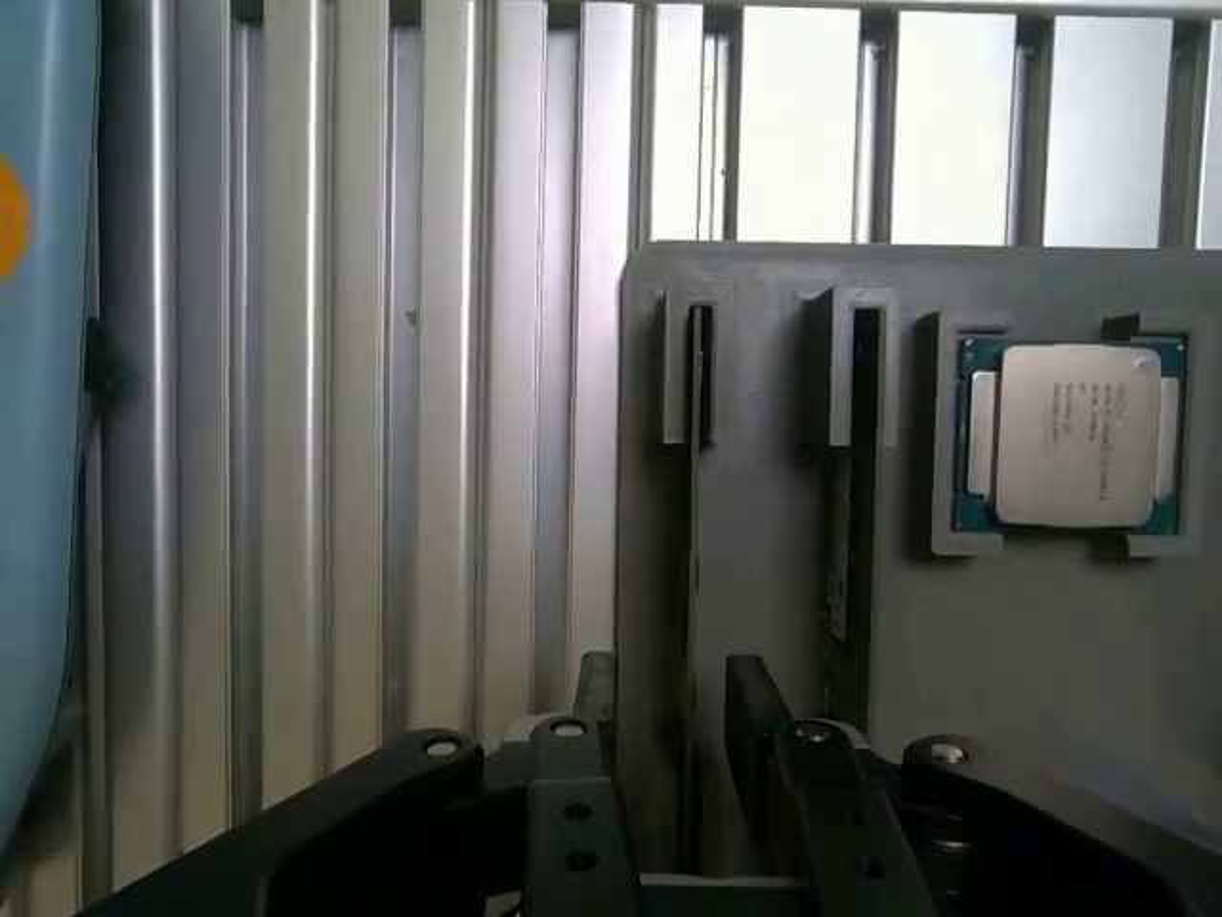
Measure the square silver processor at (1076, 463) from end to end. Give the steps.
Physical size ≈ 4.2 cm
Edge pixels: (1073, 528), (1082, 345)
Size in the image = √((1082 − 1073)² + (528 − 345)²) = 183 px
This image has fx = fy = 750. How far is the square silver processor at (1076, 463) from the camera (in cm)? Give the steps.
Depth = focal length × physical size / size in the image = 750 × 4.2 / 183 = 17.2 cm
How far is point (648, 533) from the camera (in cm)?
19.2
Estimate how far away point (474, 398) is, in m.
0.195
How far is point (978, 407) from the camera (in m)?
0.174
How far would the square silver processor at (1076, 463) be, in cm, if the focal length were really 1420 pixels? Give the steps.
Depth = focal length × physical size / size in the image = 1420 × 4.2 / 183 = 32.6 cm
